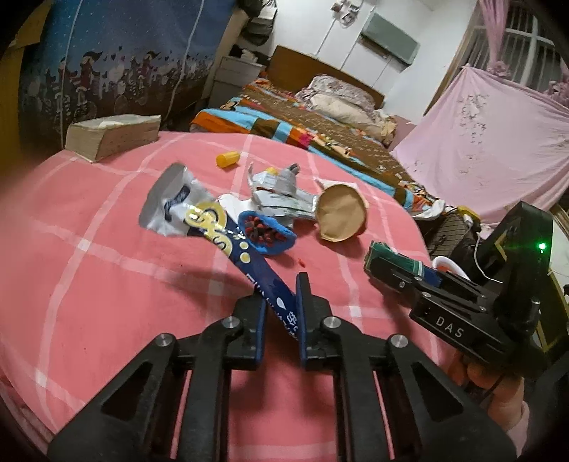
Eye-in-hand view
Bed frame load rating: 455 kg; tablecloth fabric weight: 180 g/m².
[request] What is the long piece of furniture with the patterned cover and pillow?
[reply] It is a bed.
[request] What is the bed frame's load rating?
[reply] 455 kg
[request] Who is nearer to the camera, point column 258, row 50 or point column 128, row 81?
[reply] point column 128, row 81
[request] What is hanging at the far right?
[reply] It is a pale pink curtain or cloth.
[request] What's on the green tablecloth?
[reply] The tablecloth is pink, with crumpled wrappers and other litter on it.
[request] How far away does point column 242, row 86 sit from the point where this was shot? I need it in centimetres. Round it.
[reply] 179
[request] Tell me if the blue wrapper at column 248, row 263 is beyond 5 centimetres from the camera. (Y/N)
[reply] Y
